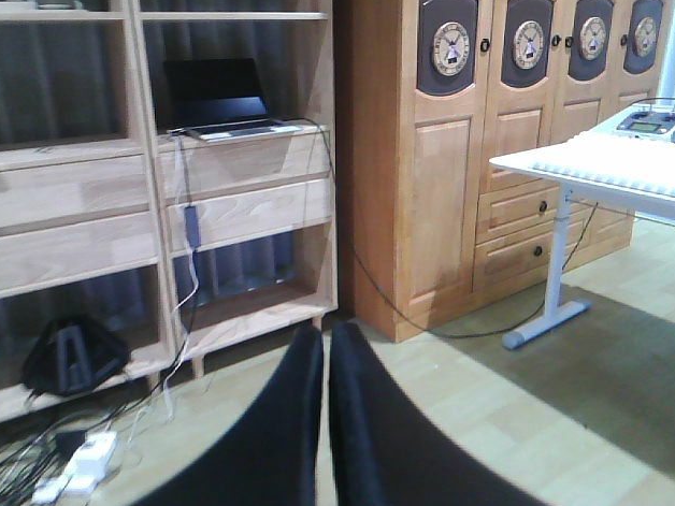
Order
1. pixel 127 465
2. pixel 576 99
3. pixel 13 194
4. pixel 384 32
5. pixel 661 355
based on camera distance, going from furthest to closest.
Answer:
pixel 576 99 > pixel 661 355 > pixel 384 32 > pixel 127 465 > pixel 13 194

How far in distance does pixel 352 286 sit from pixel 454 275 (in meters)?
0.379

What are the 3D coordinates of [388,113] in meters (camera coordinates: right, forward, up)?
(0.157, 1.622, 0.429)

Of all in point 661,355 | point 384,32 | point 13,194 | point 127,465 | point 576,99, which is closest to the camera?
point 13,194

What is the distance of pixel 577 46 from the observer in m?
1.989

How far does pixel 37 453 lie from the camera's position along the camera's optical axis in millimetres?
1406

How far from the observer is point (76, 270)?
4.532 ft

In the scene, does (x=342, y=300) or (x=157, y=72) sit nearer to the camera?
(x=157, y=72)

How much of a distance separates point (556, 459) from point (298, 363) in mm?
1472

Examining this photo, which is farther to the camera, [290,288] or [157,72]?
[290,288]

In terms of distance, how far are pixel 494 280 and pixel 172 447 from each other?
1.325 meters

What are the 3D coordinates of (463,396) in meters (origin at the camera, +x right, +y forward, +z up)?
(0.372, 1.609, -0.424)

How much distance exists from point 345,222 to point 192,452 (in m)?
0.926

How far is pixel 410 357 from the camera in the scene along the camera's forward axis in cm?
181.3

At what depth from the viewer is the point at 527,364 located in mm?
1756

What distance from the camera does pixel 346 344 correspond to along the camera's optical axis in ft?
0.348

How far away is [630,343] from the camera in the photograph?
187.4cm

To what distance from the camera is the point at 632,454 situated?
1.380m

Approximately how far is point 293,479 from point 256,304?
74.83 inches

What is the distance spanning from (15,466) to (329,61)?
139.0 cm

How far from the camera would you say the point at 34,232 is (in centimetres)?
129.9

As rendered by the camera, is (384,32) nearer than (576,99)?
Yes

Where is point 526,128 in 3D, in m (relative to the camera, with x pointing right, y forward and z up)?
(0.691, 1.960, 0.458)
